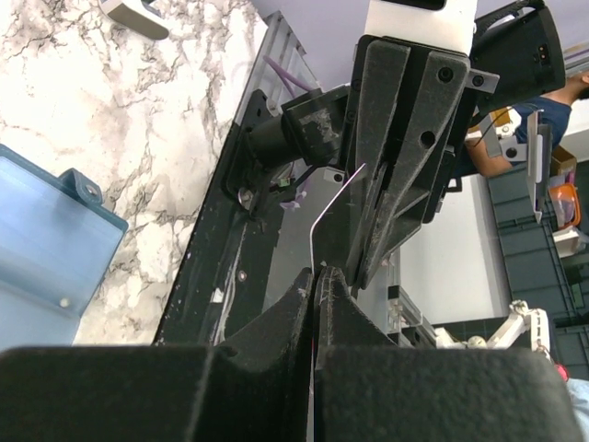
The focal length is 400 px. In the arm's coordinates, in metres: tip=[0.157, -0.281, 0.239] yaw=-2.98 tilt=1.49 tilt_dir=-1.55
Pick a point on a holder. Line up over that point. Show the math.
Holder: pixel (21, 239)
Spot straight below the gripper: (3, 350)
Error right in the image ~ -0.021 m (as if seen from straight overhead; perspective puts the point's pixel right of the landing spot)
Error up in the image ~ 0.065 m
Image right, in the arm's axes = (cos(yaw), sin(yaw)) = (cos(-2.98), sin(-2.98)) = (-0.987, -0.161)
Image up, in the arm's axes = (-sin(yaw), cos(yaw)) = (0.161, -0.987)
Move = error right * image right + error up * image up = -0.021 * (-0.987, -0.161) + 0.065 * (0.161, -0.987) = (0.031, -0.061) m
Goal = tip + move = (0.157, -0.281) + (0.031, -0.061) = (0.188, -0.342) m
Length of the move = sqrt(0.031**2 + (-0.061)**2) = 0.068 m
Lined up to begin with (within 0.02 m)? 0.068 >= 0.02, so no
